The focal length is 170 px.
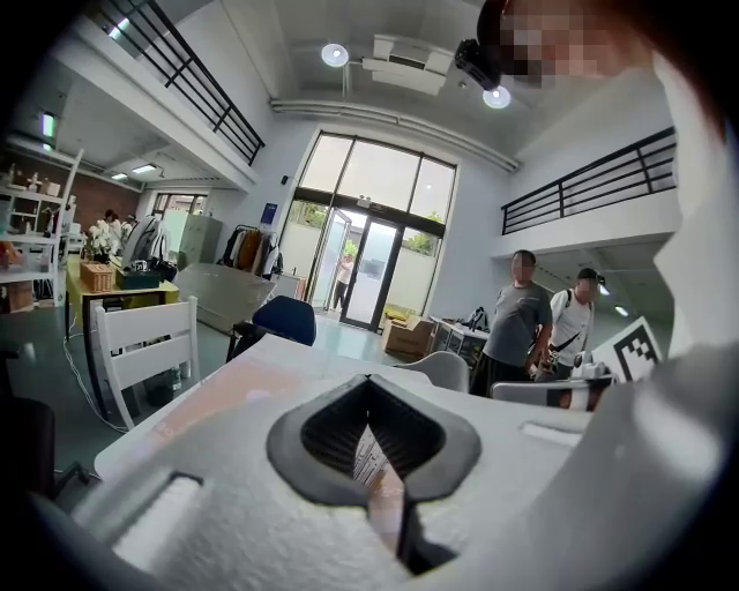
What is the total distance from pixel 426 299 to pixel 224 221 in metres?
5.059

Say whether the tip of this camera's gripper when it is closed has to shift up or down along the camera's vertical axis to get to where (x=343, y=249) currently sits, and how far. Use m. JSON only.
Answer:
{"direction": "up", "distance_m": 0.970}

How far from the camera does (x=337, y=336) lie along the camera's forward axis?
3059 mm

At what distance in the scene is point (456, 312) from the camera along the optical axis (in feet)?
11.747

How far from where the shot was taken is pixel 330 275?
3816 millimetres

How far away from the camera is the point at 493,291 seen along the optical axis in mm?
3577

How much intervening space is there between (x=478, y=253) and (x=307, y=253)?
150.66 inches

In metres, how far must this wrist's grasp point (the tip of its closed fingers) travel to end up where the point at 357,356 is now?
2.539

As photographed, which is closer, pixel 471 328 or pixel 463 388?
pixel 463 388

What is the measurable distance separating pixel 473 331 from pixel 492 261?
2127mm

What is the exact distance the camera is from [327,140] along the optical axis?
355.5 centimetres

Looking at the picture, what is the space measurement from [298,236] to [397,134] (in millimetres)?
3346

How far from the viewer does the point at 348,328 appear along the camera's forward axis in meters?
3.656

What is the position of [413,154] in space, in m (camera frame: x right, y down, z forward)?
(1.106, -3.385, 3.574)

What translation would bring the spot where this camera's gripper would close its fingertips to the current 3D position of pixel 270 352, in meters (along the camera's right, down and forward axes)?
(-0.356, 0.165, 0.442)

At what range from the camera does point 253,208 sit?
10.682ft

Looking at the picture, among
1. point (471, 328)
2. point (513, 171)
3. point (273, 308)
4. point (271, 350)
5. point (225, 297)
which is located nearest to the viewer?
point (271, 350)

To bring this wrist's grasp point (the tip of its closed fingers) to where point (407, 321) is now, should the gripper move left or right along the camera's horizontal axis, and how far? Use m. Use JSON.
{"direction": "right", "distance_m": 0.723}

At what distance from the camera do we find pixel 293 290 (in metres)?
3.219

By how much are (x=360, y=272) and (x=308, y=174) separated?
2.705 metres

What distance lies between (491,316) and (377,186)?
406.2 centimetres

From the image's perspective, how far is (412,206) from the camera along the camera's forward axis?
3.669 m

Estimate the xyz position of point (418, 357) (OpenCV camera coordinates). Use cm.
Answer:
(86.4, 115.7, 287.0)

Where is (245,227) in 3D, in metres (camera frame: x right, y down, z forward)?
(-2.567, -1.316, 3.063)

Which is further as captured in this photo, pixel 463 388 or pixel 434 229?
pixel 434 229

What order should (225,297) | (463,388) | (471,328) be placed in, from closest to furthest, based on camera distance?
(463,388)
(225,297)
(471,328)

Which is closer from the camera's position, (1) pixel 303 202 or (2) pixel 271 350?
(2) pixel 271 350
